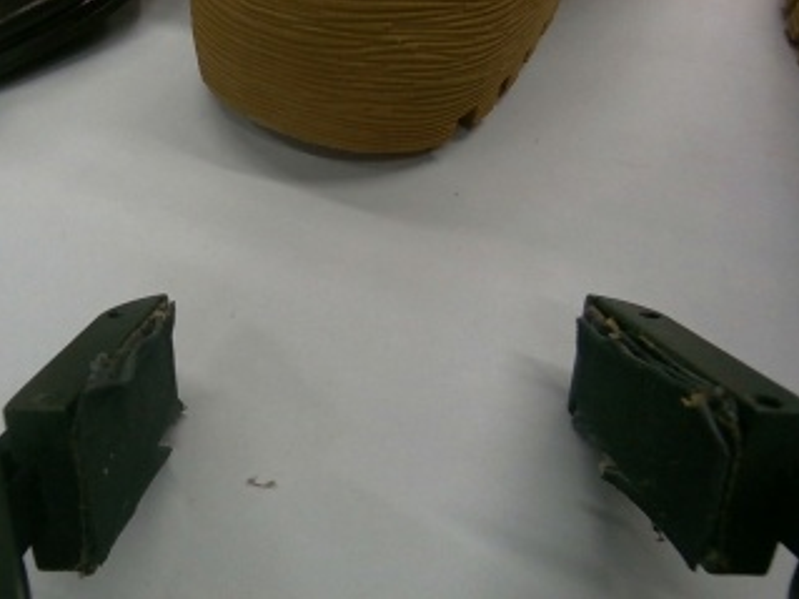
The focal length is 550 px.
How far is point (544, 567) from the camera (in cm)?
8.9
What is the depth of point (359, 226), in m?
0.129
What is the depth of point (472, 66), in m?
0.123
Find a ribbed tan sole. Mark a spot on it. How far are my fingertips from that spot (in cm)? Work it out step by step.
Where the fingertips would meet: at (370, 329), depth ~ 11.2 cm
Ribbed tan sole: at (359, 73), depth ~ 11.8 cm
Ahead = object depth - fingertip depth = 11.8 - 11.2 = 0.6 cm
Right of the fingertips ~ -0.2 cm
Down from the fingertips ~ -5.5 cm
Total distance = sqrt(ahead**2 + right**2 + down**2) = sqrt(0.6**2 + (-0.2)**2 + (-5.5)**2) = 5.5 cm
